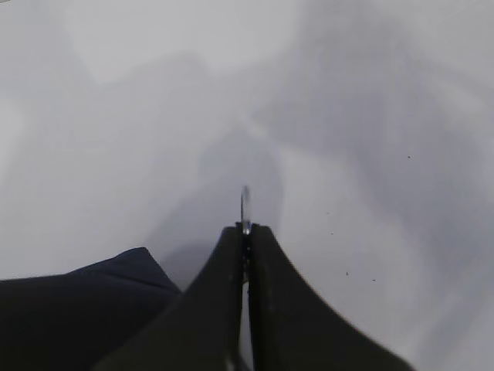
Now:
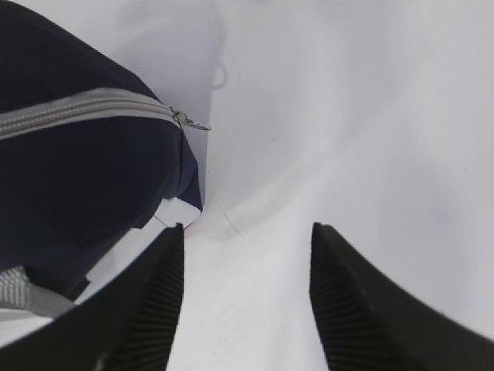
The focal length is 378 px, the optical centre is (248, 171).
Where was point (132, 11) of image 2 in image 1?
[148, 152]
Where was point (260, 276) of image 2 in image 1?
out of view
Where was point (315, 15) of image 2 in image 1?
[351, 99]
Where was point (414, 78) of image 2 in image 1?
out of view
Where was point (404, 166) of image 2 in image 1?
out of view
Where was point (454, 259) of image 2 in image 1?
out of view
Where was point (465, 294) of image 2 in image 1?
out of view
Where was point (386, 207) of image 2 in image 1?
out of view
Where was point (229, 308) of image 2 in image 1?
out of view
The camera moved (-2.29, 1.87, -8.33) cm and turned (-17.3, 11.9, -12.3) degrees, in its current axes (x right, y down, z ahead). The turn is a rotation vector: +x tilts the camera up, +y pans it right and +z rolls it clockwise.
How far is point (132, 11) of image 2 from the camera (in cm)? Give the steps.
Same point in image 1: (148, 152)
Lens distortion: small
Corrected for the turn = (148, 152) rotated by (17.3, -11.9, 12.3) degrees = (67, -9)
Shift in x = 67 - 132 = -65 px
Pixels from centre = 67 - 248 = -181 px
Depth = (focal length * move right - pixels from centre * move ahead) / shift = (378 * (-2.29) - (-181) * (-8.33)) / (-65) = (-865.62 - 1507.73) / (-65) = -2373.35 / (-65) = 36.5 cm
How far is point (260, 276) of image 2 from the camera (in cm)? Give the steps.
Same point in image 1: out of view, so can't triangulate
Depth by eye ~ 34.5 cm
